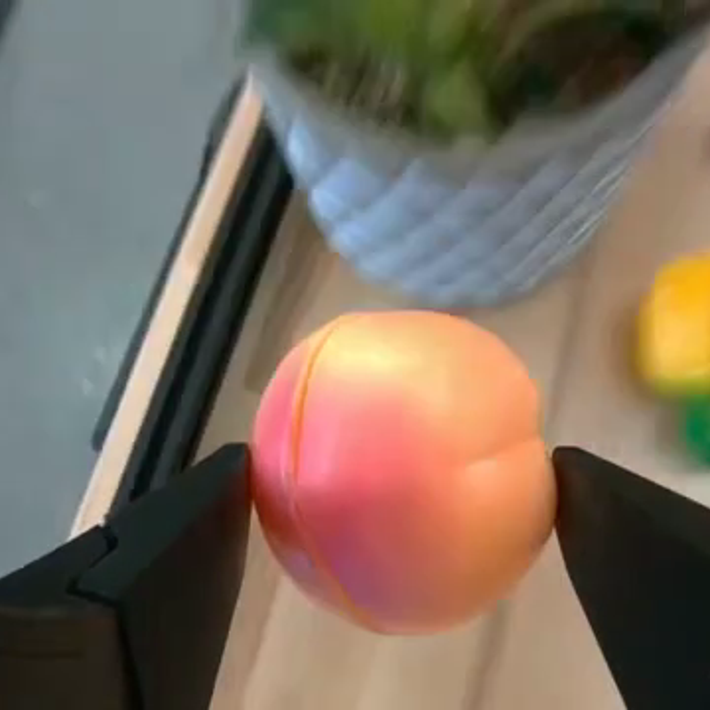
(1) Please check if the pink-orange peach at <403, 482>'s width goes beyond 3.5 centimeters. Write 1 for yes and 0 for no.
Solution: 1
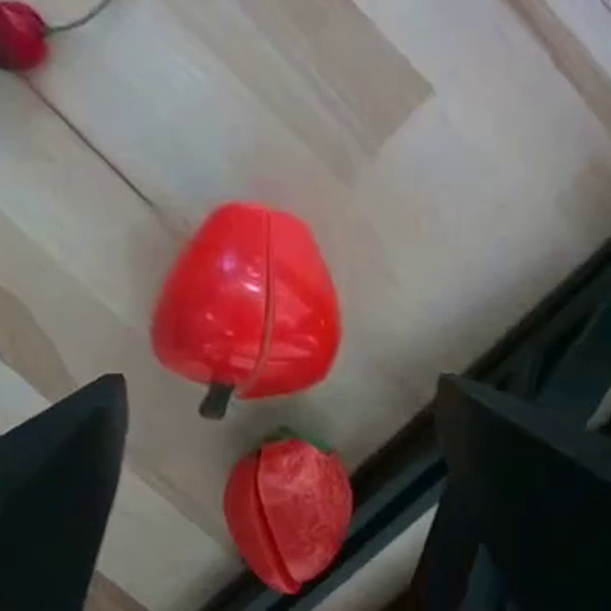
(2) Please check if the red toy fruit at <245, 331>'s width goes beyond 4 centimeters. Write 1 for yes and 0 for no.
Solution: 1
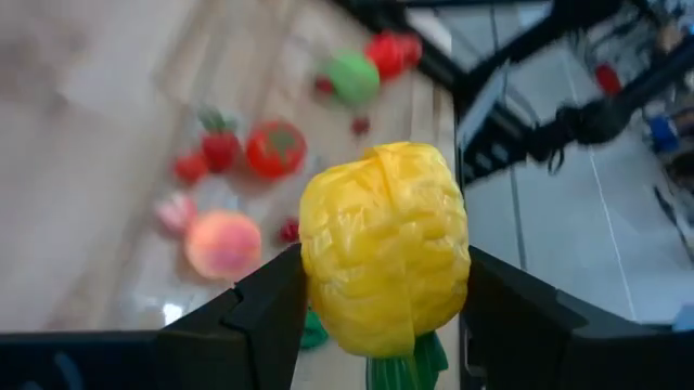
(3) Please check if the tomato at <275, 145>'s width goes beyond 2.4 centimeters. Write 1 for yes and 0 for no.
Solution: 1
